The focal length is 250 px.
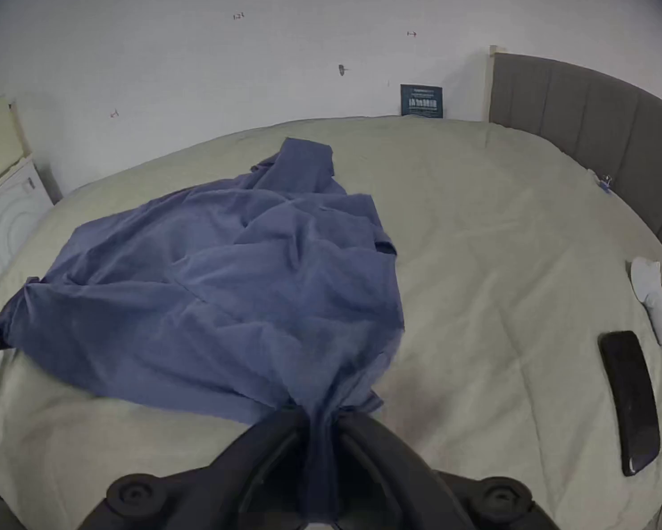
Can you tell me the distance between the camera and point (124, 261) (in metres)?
0.242

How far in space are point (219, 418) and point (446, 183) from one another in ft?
1.314

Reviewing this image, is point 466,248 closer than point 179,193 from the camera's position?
Yes

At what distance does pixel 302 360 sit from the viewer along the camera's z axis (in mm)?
138

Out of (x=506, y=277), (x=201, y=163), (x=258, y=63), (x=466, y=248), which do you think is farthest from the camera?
(x=258, y=63)

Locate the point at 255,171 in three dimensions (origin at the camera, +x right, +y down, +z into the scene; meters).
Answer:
(-0.114, -0.143, 0.361)

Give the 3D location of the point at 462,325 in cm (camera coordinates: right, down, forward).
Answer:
(10.8, 4.8, 18.6)

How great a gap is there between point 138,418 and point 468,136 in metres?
0.803

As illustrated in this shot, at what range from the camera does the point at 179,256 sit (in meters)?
0.249

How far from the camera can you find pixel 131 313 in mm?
174

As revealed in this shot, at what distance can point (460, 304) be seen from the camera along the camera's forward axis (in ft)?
0.658

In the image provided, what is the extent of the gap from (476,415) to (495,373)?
0.038m

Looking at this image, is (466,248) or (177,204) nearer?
(466,248)

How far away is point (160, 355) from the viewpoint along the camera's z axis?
158mm

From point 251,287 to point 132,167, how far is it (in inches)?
44.59

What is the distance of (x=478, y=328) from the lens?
7.18 inches

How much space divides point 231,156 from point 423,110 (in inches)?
30.49

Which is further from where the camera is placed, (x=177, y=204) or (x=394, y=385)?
(x=177, y=204)

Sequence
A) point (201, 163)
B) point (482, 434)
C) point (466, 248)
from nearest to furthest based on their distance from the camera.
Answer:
1. point (482, 434)
2. point (466, 248)
3. point (201, 163)

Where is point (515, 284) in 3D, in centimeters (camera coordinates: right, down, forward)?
(18.2, 1.6, 20.8)

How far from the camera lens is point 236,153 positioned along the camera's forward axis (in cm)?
58.0

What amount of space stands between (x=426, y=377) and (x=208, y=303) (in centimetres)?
17.1

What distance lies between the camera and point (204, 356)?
0.507 feet
